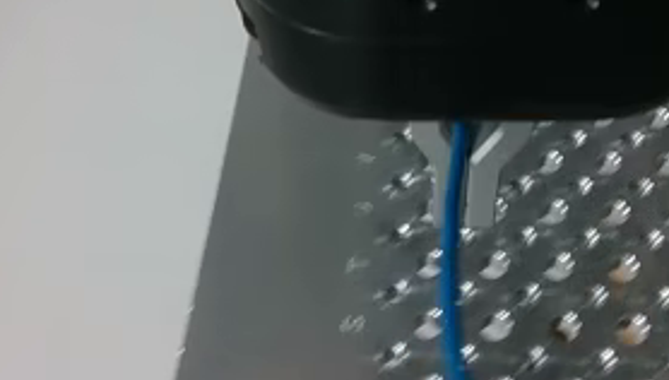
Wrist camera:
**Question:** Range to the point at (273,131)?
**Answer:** Relative to the camera, the point at (273,131) sits at a depth of 10.3 inches.

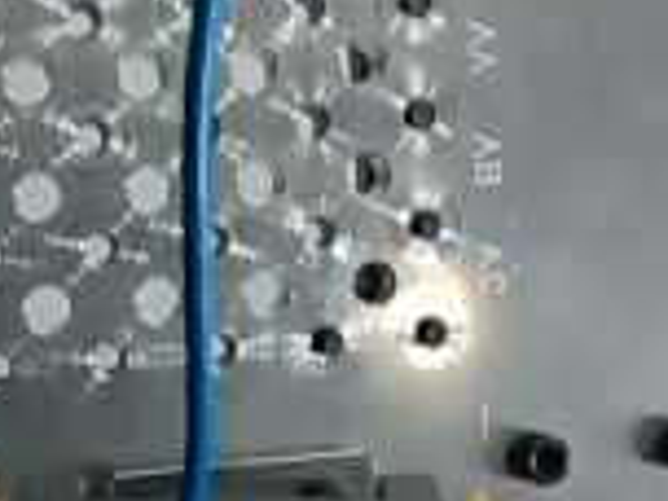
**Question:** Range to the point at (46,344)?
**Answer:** Relative to the camera, the point at (46,344) sits at a depth of 9.1 inches.

